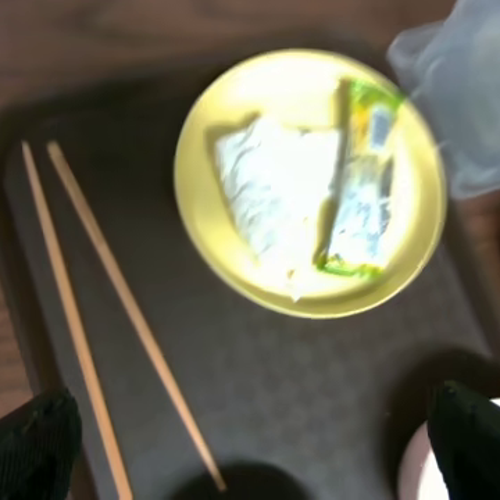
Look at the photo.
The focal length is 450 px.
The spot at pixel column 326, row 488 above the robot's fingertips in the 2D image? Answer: no
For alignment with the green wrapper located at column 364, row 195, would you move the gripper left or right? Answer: right
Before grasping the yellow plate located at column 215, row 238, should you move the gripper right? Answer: no
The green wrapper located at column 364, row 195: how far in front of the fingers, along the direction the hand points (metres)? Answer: 0.206 metres
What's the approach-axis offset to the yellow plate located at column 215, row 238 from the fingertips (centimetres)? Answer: 18.7 centimetres
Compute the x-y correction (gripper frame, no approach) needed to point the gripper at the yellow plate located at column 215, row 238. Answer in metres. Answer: 0.020 metres left, then 0.045 metres down
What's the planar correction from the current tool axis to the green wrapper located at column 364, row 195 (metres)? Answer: 0.075 metres right, then 0.023 metres down
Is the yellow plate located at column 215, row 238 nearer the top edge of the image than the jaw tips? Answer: yes
